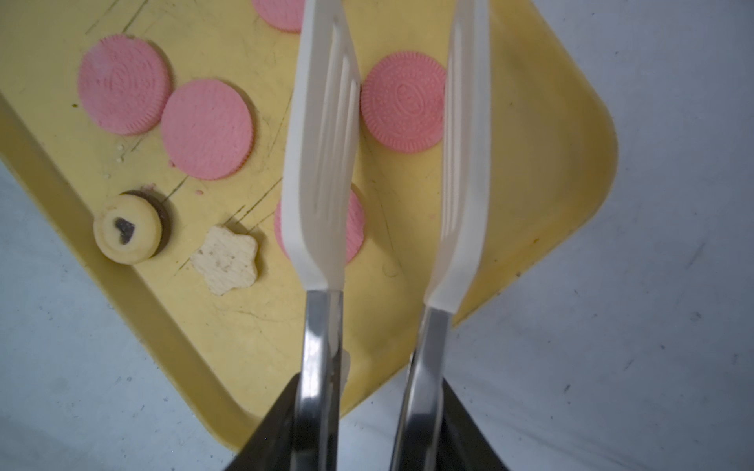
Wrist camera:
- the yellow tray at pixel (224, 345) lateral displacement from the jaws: Left: 0.073 metres
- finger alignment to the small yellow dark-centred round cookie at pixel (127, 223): Left: 0.112 metres and up: 0.038 metres
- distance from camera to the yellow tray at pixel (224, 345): 0.132 metres
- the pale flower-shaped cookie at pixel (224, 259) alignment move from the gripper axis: Left: 0.068 metres and up: 0.024 metres
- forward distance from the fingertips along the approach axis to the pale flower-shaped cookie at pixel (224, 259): 0.042 metres
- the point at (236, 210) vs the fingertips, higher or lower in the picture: Higher
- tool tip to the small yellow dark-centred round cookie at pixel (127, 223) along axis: 0.048 metres
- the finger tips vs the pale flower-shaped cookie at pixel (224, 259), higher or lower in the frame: Lower
